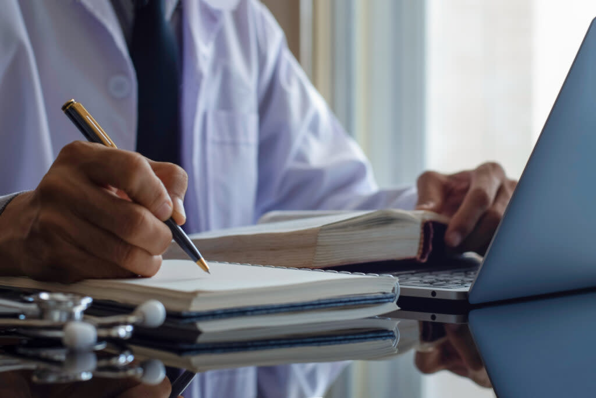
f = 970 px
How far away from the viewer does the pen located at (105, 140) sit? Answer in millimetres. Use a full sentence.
Measured from the camera, the pen located at (105, 140) is 628 millimetres away.
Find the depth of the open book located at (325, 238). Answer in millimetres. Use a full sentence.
Along the camera's viewing axis, the open book located at (325, 238) is 677 millimetres out.
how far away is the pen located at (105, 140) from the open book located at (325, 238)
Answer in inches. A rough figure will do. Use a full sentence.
The straight-line distance between the open book located at (325, 238) and the pen located at (105, 140) is 7 inches.
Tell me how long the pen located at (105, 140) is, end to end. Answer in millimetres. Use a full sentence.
At its longest, the pen located at (105, 140) measures roughly 142 millimetres.
